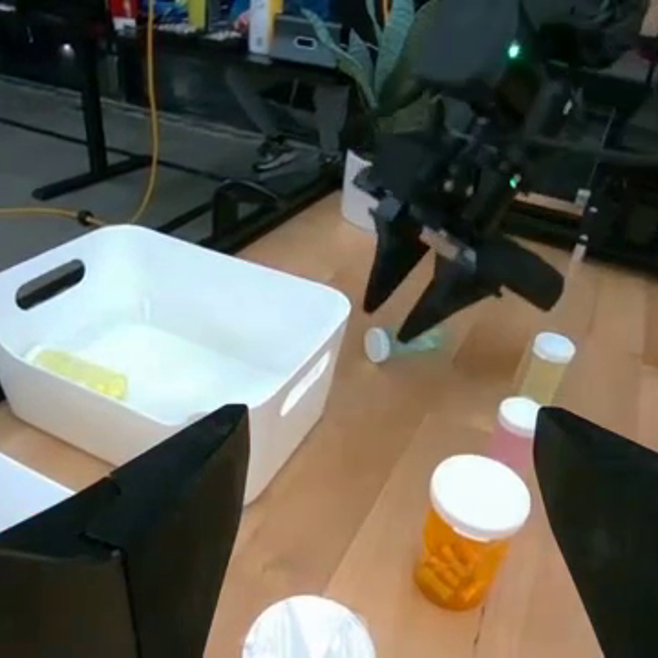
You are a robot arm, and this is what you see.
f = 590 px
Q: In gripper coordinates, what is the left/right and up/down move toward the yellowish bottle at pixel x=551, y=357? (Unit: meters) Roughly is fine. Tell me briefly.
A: Go 0.12 meters right and 0.09 meters down.
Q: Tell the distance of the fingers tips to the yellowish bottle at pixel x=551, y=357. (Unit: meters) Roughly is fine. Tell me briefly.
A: Looks like 0.30 meters.
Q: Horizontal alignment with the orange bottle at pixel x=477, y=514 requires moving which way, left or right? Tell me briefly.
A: Right.
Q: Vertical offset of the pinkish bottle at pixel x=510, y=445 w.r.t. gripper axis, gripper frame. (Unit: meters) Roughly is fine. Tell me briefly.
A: Nudge it 0.11 meters down.
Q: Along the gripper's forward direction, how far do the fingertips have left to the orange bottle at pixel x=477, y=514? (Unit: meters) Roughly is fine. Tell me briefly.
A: Approximately 0.12 meters.
